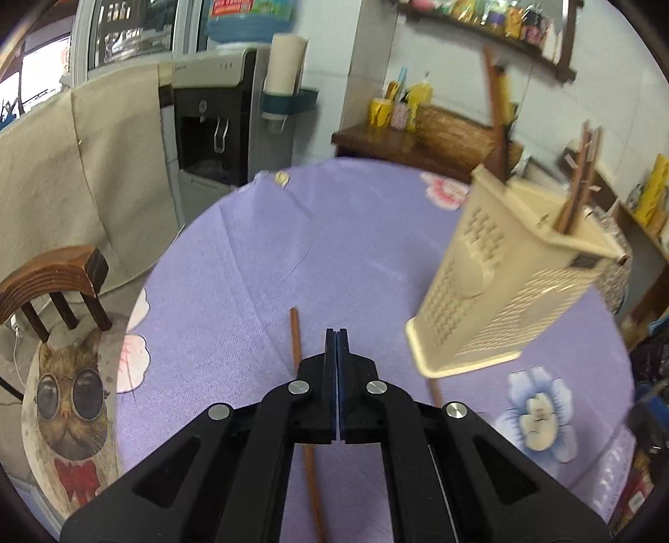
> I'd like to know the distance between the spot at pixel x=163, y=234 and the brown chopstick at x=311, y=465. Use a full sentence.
A string stretched from the spot at pixel x=163, y=234 to the brown chopstick at x=311, y=465 would measure 0.977 m.
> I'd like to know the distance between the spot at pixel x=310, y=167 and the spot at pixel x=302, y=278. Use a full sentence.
A string stretched from the spot at pixel x=310, y=167 to the spot at pixel x=302, y=278 would measure 0.265 m.
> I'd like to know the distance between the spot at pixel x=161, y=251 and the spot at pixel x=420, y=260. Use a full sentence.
A string stretched from the spot at pixel x=161, y=251 to the spot at pixel x=420, y=260 would measure 0.953 m.
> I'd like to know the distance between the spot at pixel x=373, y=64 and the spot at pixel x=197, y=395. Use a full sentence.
A string stretched from the spot at pixel x=373, y=64 to the spot at pixel x=197, y=395 would measure 1.037 m.
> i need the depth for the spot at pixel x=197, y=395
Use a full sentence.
Relative to the camera, the spot at pixel x=197, y=395 sits at a depth of 0.156 m.
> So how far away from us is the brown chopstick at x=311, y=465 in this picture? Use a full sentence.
The brown chopstick at x=311, y=465 appears at a camera distance of 0.135 m.
